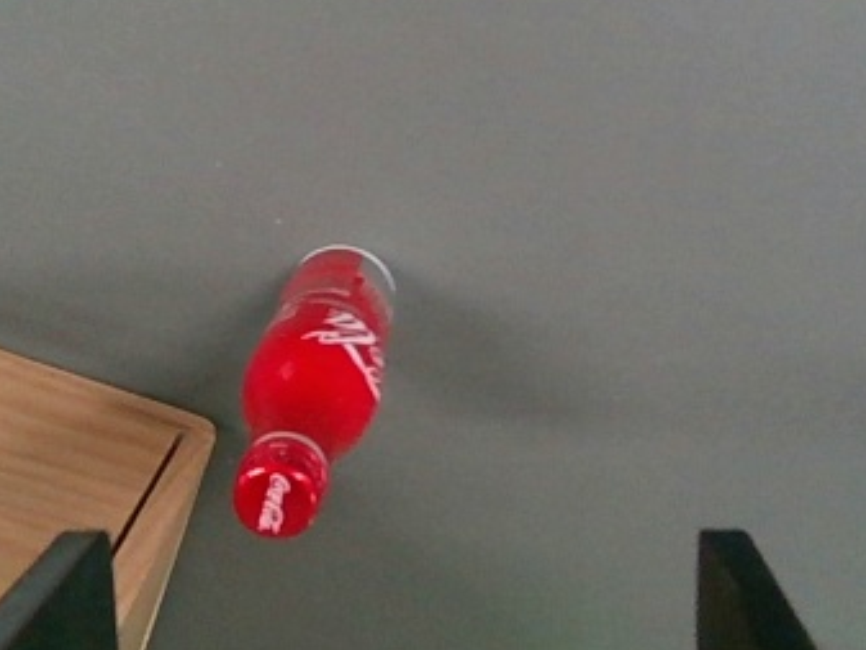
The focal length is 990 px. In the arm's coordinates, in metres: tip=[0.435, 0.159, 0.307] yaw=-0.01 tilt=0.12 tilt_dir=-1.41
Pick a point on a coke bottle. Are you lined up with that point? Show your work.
Coke bottle: at (312, 422)
Where the gripper would land: (423, 153)
Offset right in the image ≈ -0.040 m
Offset up in the image ≈ -0.071 m
Image right, in the arm's axes = (cos(yaw), sin(yaw)) = (cos(-0.01), sin(-0.01)) = (1.000, -0.010)
Image up, in the arm's axes = (-sin(yaw), cos(yaw)) = (0.010, 1.000)
Move = offset right * image right + offset up * image up = -0.040 * (1.000, -0.010) + (-0.071) * (0.010, 1.000) = (-0.041, -0.071) m
Target = tip + move = (0.435, 0.159) + (-0.041, -0.071) = (0.394, 0.088) m
Distance to move = sqrt((-0.041)^2 + (-0.071)^2) = 0.082 m
Lined up (within 0.02 m)? 0.082 >= 0.02, so no
